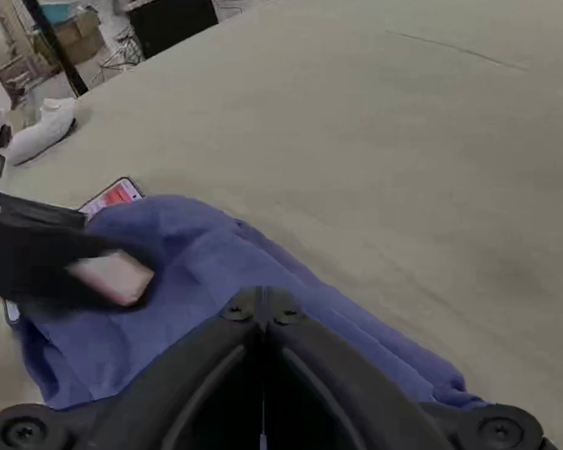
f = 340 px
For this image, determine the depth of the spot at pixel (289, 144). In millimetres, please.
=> The depth is 297 millimetres.
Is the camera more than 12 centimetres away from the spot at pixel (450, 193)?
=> yes
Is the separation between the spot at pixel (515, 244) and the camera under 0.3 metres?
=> yes
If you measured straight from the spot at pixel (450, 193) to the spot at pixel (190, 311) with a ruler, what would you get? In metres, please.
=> ~0.194 metres
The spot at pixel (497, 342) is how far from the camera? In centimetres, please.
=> Close to 16.4 centimetres.
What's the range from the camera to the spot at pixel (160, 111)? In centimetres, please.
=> Somewhere near 38.2 centimetres.
